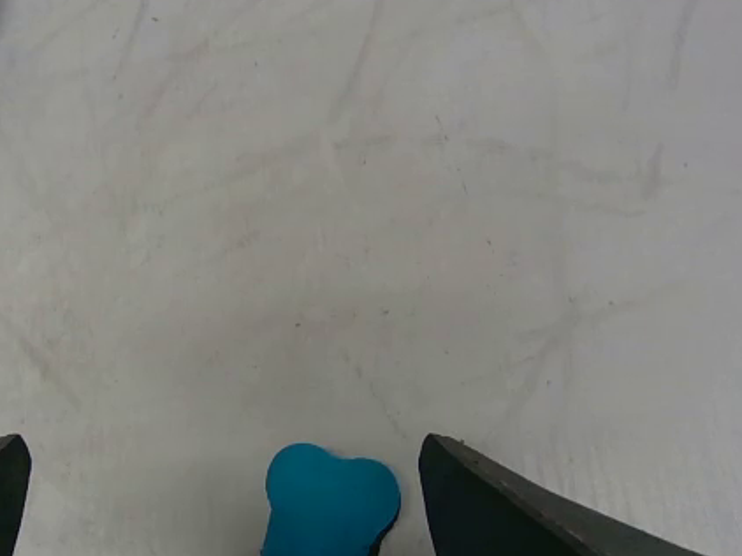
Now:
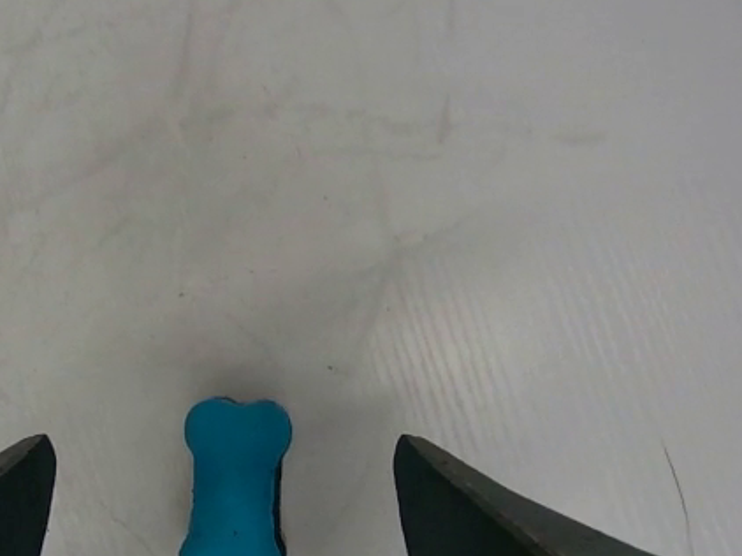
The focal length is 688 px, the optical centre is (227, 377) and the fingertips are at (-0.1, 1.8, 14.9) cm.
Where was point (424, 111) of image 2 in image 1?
[628, 161]
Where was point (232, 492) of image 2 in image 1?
out of view
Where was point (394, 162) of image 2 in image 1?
[583, 214]
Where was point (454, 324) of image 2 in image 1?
[636, 415]
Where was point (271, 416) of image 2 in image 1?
[376, 480]
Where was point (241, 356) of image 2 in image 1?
[355, 407]
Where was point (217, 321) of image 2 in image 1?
[333, 361]
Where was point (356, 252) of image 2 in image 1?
[517, 309]
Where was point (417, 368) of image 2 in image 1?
[578, 463]
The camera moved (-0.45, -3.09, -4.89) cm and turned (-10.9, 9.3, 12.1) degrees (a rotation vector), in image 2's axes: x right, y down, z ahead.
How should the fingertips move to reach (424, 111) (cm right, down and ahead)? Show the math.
In image 1: (628, 161)
Lens distortion: small
With the camera's turn undone = (628, 161) rotated by (10.9, -9.3, -12.1) degrees = (452, -42)
Disparity in y = -42 - 111 = -153 px
Pixels from centre = -42 - 377 = -419 px
Depth = (focal length * move down - pixels from centre * move ahead) / disparity = (688 * (-3.09) - (-419) * (-4.89)) / (-153) = (-2125.92 - 2048.91) / (-153) = -4174.83 / (-153) = 27.3 cm
Right of the camera = (x - centre x) * depth / focal length = (424 - 227) * 27.3 / 688 = 7.8 cm
Down from the camera = (y - centre y) * depth / focal length = (111 - 377) * 27.3 / 688 = -10.6 cm
Offset = (right, down, depth) - fingertips = (7.8, -10.6, 27.3) - (-0.1, 1.8, 14.9) = (7.9, -12.4, 12.4) cm
If I closed now, would that point be between the fingertips? no
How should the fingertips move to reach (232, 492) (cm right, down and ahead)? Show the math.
In image 1: out of view, so can't triangulate
Depth ≈ 26.3 cm
Right of the camera = (x - centre x) * depth / focal length = (232 - 227) * 26.3 / 688 = 0.2 cm
Down from the camera = (y - centre y) * depth / focal length = (492 - 377) * 26.3 / 688 = 4.4 cm
Offset = (right, down, depth) - fingertips = (0.2, 4.4, 26.3) - (-0.1, 1.8, 14.9) = (0.3, 2.6, 11.4) cm
If I closed now, would that point be between the fingertips? no
